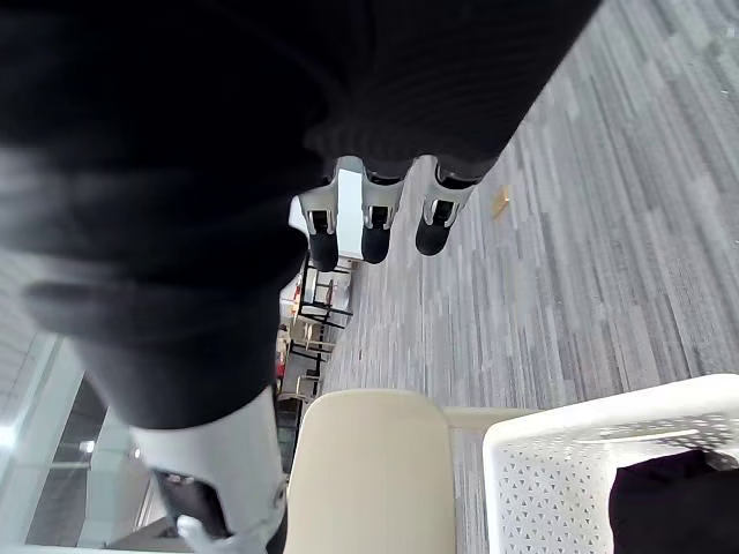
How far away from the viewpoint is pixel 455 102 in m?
0.061

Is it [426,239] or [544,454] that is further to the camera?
[544,454]

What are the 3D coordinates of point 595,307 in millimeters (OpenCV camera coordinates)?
(598, 38, 891)

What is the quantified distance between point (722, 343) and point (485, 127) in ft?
2.711

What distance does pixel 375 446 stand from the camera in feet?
1.380

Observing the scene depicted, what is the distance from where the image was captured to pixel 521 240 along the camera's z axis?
123.2 cm

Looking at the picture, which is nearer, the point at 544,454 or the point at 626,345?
the point at 544,454

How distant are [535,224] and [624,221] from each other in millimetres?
340

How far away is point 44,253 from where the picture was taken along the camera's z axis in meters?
0.046

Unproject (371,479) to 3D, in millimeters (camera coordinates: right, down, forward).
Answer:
(13, 221, 414)

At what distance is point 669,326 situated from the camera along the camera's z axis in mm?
706

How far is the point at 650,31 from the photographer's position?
0.795m

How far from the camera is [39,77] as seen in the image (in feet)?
0.114

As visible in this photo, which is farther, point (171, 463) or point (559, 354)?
point (559, 354)

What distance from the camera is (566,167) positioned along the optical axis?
104.7 centimetres

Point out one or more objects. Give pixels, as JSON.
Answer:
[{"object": "black garment", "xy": [676, 508]}]

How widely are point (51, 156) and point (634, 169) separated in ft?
3.509

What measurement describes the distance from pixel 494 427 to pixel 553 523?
4.25 inches
